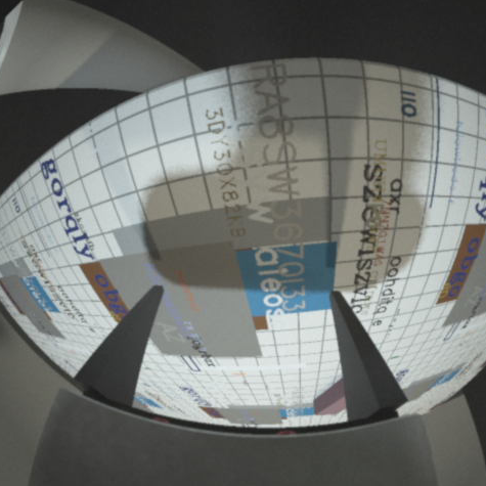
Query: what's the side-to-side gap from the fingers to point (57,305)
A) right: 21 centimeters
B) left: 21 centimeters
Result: B
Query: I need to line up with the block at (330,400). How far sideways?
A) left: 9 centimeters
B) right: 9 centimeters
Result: B
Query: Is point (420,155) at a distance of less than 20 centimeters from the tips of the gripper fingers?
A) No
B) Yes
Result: B
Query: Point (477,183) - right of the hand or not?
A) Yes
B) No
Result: A
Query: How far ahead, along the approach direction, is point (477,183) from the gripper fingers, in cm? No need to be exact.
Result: 1 centimeter.
